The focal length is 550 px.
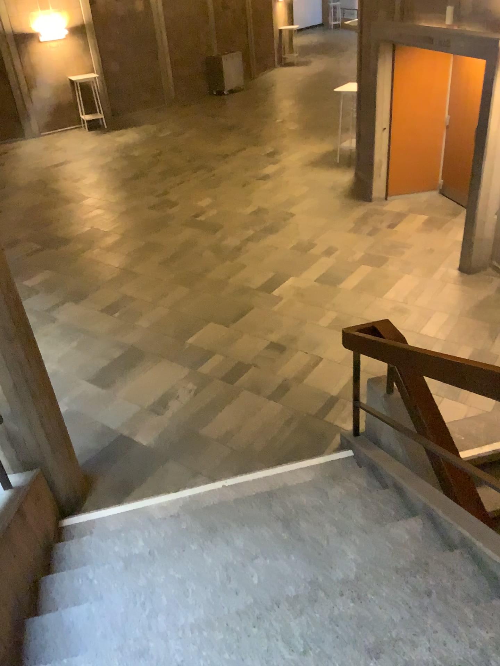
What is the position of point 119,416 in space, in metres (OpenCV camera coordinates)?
(-1.04, 0.73, 4.45)

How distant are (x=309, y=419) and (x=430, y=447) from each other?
1.28 meters

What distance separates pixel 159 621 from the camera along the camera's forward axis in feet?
7.52

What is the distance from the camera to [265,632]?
6.97ft

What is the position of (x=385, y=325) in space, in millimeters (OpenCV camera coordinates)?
(816, -3, 3307)

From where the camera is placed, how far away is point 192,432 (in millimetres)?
4238

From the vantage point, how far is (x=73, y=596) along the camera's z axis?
2605 mm

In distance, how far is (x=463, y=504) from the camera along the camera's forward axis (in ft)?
9.39

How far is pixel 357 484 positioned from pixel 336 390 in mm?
1334

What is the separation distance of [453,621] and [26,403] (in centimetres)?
237

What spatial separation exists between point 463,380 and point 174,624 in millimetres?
1529

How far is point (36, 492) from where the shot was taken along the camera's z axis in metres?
3.12

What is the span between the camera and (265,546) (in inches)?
108

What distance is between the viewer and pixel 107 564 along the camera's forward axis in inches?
111

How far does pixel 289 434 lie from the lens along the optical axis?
4.10m

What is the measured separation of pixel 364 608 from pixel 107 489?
2.14 metres

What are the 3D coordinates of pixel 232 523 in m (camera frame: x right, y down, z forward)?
(-0.09, 1.09, 3.05)

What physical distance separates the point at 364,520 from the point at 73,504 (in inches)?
73.0
